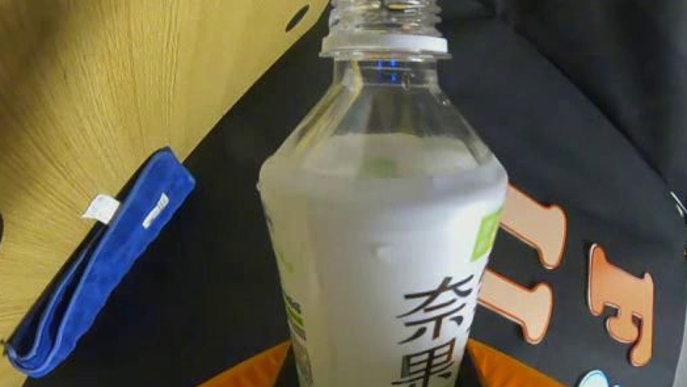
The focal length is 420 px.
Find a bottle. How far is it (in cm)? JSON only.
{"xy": [384, 184], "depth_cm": 7.9}
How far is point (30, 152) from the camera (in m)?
0.175
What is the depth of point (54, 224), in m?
0.256
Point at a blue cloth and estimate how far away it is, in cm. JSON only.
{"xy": [63, 312], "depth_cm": 29.2}
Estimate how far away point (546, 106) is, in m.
0.866
